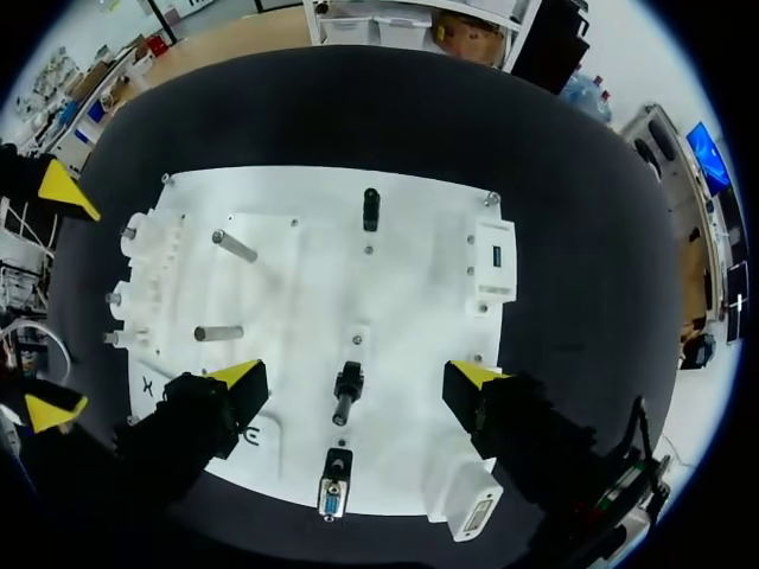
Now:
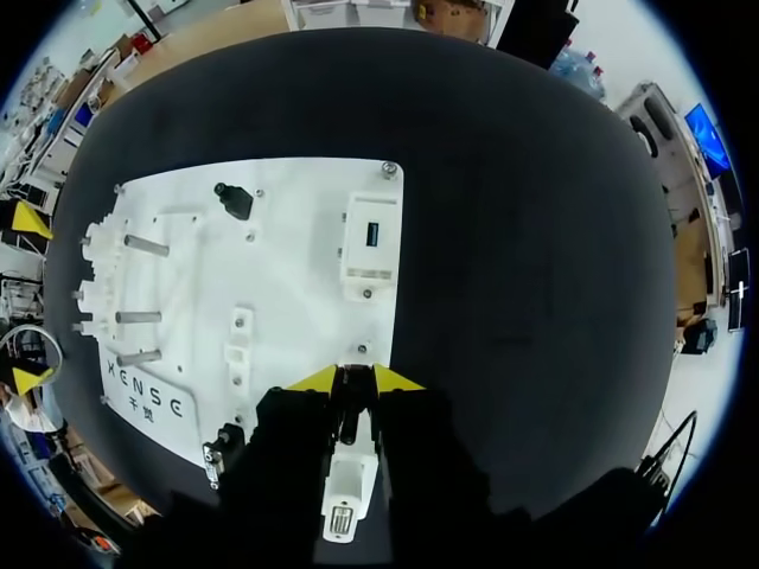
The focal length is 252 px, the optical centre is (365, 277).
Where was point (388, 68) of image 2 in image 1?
[465, 100]
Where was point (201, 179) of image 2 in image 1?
[291, 181]
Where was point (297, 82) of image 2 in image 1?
[383, 98]
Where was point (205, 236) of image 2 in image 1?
[307, 243]
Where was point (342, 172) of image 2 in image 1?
[451, 196]
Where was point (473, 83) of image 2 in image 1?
[533, 123]
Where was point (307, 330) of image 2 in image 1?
[430, 343]
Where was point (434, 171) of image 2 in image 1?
[519, 203]
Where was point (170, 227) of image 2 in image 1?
[255, 228]
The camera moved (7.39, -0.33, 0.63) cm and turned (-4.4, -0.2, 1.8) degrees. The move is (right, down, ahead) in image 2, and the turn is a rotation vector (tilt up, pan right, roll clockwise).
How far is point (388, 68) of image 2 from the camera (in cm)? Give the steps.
In image 1: (465, 100)
Lens distortion: too large to triangulate
Depth by eye: about 16.9 cm
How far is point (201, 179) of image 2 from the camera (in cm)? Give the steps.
In image 1: (291, 181)
Lens distortion: too large to triangulate
Depth by eye: about 15.6 cm
